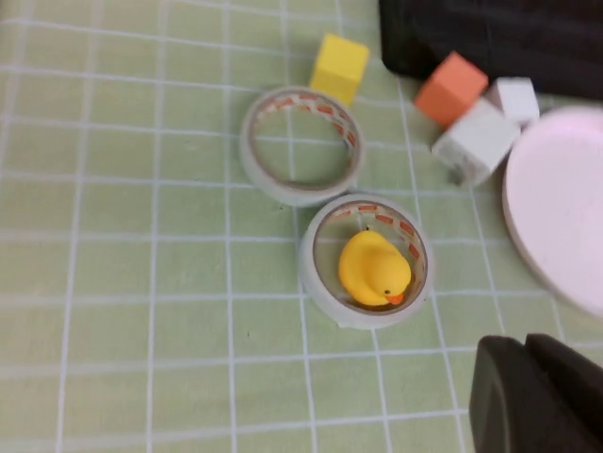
> As the camera sees it, on which side, right or left, is the orange cube at (455, 85) free to be touched without a sideways swipe also catching the tape roll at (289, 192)?
right
> Suppose a straight sweep across the picture passes the orange cube at (455, 85) and then the tape roll. Does it end on the right or left side?
left
